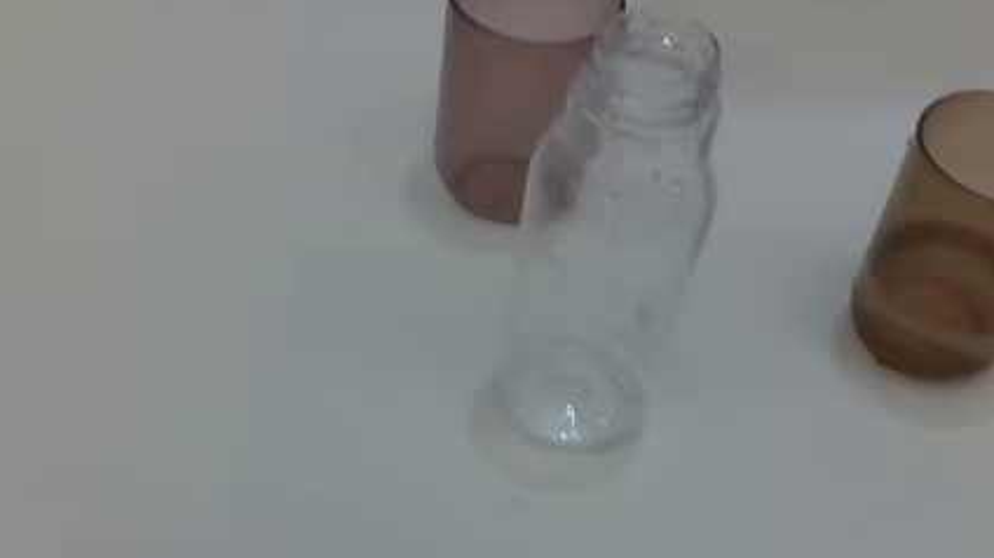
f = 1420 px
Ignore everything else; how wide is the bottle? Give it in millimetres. 59 millimeters
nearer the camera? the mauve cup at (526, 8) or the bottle the bottle
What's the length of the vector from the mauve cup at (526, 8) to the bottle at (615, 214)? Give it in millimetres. 176 millimeters
